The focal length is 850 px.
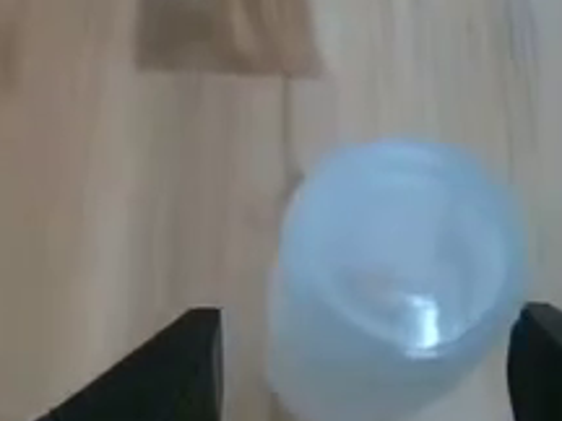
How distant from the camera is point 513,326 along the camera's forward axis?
10.5cm

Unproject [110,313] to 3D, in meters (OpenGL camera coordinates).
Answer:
(-0.033, -0.020, -0.162)

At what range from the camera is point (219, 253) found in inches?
6.57

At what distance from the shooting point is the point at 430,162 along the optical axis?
0.109 m

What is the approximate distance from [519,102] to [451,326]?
0.302 ft

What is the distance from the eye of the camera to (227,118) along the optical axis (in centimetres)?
17.8

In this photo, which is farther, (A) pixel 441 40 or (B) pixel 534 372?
(A) pixel 441 40

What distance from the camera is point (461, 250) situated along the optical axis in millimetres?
107

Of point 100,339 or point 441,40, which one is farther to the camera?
point 441,40

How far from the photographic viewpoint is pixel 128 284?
0.538ft

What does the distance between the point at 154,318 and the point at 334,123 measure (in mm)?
56

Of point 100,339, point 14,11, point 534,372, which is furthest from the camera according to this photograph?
point 14,11

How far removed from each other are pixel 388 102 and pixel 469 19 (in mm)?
29

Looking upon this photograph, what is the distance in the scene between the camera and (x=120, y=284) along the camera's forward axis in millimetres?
164

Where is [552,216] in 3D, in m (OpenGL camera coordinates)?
(0.057, -0.001, -0.173)

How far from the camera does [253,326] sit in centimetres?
16.2

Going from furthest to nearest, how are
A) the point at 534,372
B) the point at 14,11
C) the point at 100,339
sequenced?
the point at 14,11, the point at 100,339, the point at 534,372

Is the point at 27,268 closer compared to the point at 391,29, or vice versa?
the point at 27,268

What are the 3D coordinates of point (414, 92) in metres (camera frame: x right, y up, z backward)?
(0.029, 0.026, -0.182)

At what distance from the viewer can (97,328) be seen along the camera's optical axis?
0.527 feet

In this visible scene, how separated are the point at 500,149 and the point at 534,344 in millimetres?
89

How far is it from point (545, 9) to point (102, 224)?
0.111 meters

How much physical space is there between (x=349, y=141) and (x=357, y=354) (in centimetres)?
7.5
